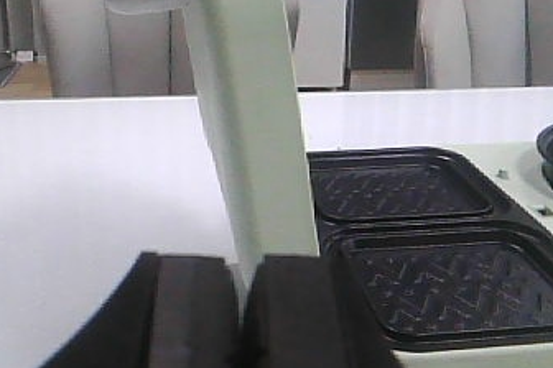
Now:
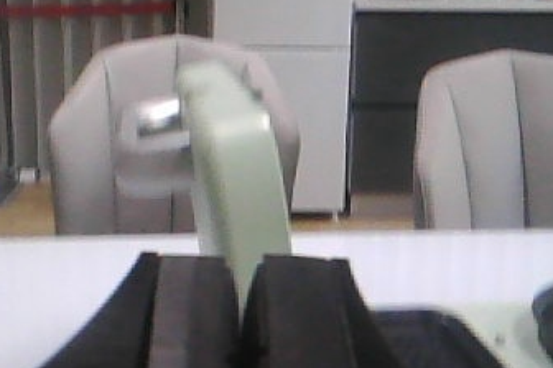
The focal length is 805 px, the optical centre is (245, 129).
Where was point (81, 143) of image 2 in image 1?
[75, 12]
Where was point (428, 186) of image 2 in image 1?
[430, 50]
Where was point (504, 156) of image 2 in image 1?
[508, 21]
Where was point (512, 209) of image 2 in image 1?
[514, 71]
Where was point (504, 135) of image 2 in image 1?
out of view
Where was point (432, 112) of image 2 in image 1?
out of view
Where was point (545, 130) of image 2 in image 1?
out of view
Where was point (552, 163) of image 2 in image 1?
out of view
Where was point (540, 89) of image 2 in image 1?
out of view
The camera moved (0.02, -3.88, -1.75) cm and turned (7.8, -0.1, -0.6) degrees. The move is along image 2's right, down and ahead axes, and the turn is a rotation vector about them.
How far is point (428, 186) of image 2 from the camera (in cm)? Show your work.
Same point in image 1: (430, 50)
Lens distortion: small
With the camera's turn undone = (430, 50) rotated by (-7.8, 0.1, 0.6) degrees = (431, 162)
Parallax in y = 162 − 186 = -24 px
Pixels from centre = 162 − 129 = 33 px
Depth = (focal length × move down − pixels from centre × move ahead) / parallax = (805 × (-3.88) − 33 × (-1.75)) / (-24) = (-3123.4 − (-57.75)) / (-24) = -3065.65 / (-24) = 127.7 cm
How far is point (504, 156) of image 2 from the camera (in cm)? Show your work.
Same point in image 1: (508, 21)
Lens distortion: small
With the camera's turn undone = (508, 21) rotated by (-7.8, 0.1, 0.6) degrees = (508, 134)
Parallax in y = 134 − 156 = -22 px
Pixels from centre = 134 − 129 = 5 px
Depth = (focal length × move down − pixels from centre × move ahead) / parallax = (805 × (-3.88) − 5 × (-1.75)) / (-22) = (-3123.4 − (-8.75)) / (-22) = -3114.65 / (-22) = 141.6 cm
